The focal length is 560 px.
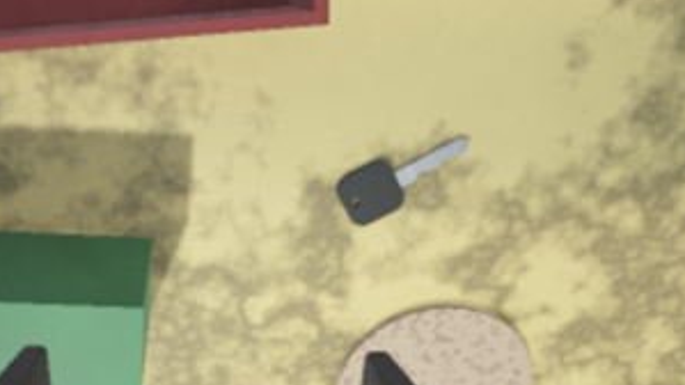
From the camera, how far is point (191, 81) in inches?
8.28

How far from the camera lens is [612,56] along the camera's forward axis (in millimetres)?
254

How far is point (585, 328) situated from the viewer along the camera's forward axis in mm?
300

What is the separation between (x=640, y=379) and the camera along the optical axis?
0.32 metres

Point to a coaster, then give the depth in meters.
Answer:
(447, 365), 0.284 meters

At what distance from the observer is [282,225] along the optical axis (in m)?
0.24

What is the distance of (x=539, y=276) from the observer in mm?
283

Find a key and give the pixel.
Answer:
(388, 184)

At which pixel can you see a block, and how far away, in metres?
[10, 305], 0.162 metres
